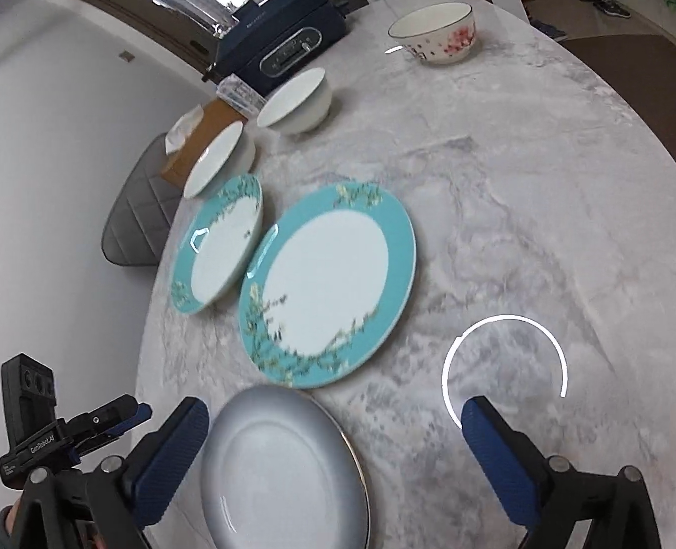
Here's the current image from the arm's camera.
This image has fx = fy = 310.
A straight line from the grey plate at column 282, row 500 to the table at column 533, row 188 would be 33.9 centimeters long.
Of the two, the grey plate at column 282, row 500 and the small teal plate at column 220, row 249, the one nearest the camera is the grey plate.
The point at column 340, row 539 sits 17.3 centimeters from the camera.
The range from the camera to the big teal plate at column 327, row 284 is 28.4 centimeters.
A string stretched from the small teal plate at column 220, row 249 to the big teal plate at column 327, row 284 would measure 24.2 centimeters.
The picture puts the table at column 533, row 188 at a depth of 20.3 centimeters.
